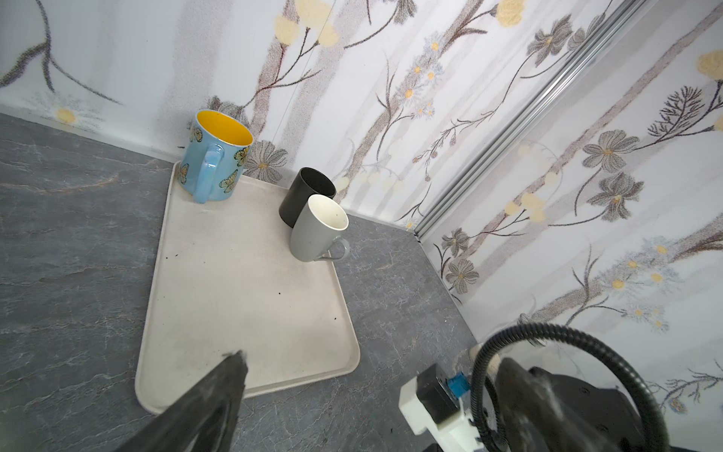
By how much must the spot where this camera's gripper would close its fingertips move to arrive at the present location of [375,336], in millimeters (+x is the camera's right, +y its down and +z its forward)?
(10, 141, 366)

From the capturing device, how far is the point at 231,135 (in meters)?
0.428

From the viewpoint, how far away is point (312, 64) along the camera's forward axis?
0.474m

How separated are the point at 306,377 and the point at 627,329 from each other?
66.9 cm

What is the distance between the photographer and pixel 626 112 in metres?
0.601

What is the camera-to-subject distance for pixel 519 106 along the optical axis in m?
0.744

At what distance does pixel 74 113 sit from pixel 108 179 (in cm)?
13.9

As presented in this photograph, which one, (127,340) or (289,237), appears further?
(289,237)

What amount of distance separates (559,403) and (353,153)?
0.617m

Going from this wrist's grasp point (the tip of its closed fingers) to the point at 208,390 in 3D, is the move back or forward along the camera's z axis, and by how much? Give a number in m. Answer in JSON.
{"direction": "back", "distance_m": 0.020}

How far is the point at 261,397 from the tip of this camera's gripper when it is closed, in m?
0.271

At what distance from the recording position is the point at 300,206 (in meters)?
0.478

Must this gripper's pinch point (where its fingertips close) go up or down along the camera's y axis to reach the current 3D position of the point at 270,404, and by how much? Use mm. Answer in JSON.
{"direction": "down", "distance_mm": 145}

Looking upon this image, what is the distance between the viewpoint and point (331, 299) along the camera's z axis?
0.450m

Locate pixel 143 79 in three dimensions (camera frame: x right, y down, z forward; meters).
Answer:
(-0.355, -0.211, 0.394)

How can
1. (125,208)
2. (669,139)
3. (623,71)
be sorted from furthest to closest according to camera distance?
(623,71) → (669,139) → (125,208)

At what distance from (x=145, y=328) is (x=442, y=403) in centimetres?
29.8

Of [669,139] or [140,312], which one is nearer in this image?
[140,312]

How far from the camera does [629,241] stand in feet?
1.831

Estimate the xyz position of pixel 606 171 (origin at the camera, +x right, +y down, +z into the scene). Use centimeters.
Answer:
(56.9, -11.6, 60.8)

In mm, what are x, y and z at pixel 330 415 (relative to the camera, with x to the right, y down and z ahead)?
(-51, 232, 325)

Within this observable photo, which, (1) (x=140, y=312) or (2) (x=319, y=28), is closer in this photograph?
(1) (x=140, y=312)

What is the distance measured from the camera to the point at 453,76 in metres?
0.605

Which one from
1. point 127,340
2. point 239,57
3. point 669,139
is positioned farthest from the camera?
point 669,139

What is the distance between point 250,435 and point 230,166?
0.335 metres

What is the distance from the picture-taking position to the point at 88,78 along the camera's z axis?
36.9 centimetres

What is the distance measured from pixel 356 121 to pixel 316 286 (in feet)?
1.178
